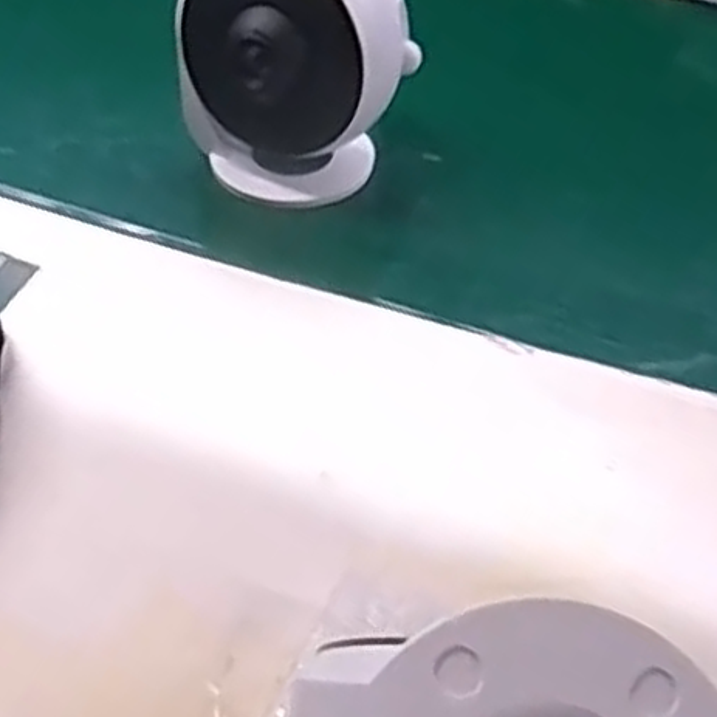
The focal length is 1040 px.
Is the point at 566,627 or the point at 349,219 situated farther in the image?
the point at 349,219

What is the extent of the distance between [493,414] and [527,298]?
0.286ft

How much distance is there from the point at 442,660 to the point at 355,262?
14.01 inches

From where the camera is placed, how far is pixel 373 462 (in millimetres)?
450

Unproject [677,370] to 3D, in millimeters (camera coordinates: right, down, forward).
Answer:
(154, 7, 507)

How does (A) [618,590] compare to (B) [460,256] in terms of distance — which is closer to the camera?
(A) [618,590]

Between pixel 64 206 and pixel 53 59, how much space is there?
1.477 ft

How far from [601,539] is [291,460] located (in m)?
0.14

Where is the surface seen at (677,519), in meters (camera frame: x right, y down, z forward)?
(0.134, 0.069, 0.437)

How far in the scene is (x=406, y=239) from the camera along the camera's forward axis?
0.57 metres

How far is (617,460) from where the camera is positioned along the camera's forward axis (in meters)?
0.46

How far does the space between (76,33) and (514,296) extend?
61.4 cm

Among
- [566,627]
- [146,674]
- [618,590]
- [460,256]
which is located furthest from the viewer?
[460,256]

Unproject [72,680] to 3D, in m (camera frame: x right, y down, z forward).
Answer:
(-0.105, 0.118, 0.367)

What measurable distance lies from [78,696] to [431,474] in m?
0.17

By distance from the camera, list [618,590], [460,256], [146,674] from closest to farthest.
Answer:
[146,674]
[618,590]
[460,256]

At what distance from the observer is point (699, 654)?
15.47 inches

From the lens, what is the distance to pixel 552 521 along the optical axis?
1.421 ft

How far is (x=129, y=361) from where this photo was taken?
1.599 ft

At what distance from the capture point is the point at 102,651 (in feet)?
1.23

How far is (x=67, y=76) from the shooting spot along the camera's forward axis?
38.48 inches

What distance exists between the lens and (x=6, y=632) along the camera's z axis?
381mm
